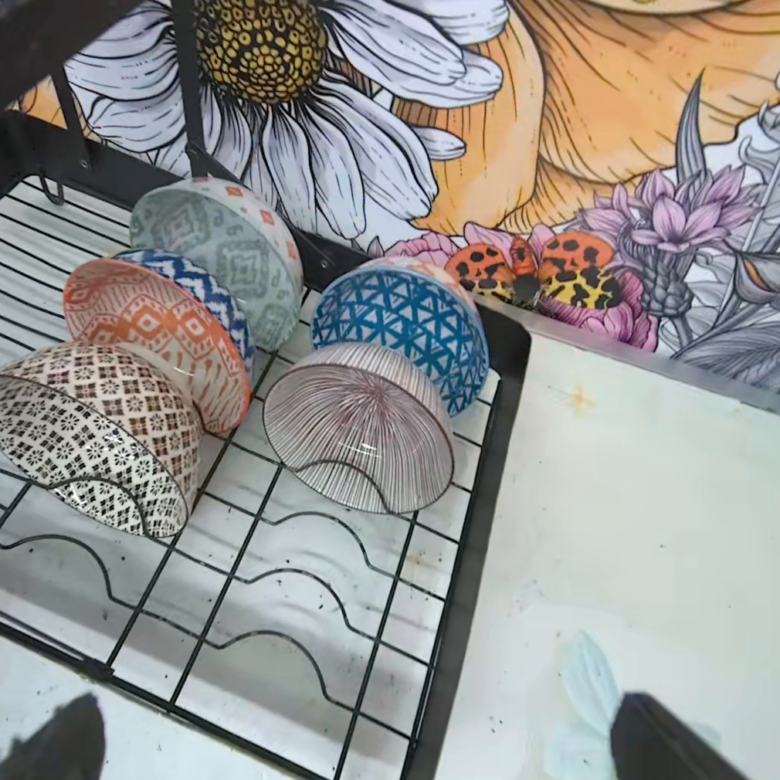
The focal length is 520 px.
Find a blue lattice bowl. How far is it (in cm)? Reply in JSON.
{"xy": [388, 306], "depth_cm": 29.9}
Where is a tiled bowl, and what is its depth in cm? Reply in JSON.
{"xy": [357, 428], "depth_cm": 34.5}
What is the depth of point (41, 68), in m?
0.136
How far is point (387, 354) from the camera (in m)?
0.267
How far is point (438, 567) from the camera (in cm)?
31.8
